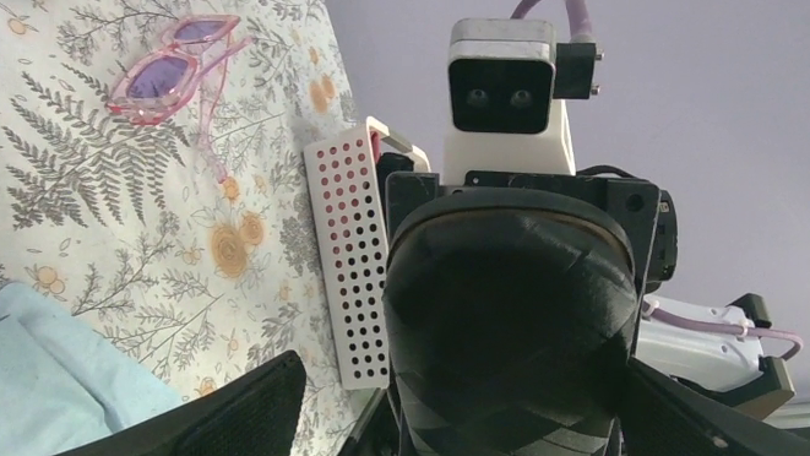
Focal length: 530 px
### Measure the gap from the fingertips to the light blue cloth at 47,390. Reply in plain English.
Measured from the fingertips, the light blue cloth at 47,390 is 25.1 cm away.

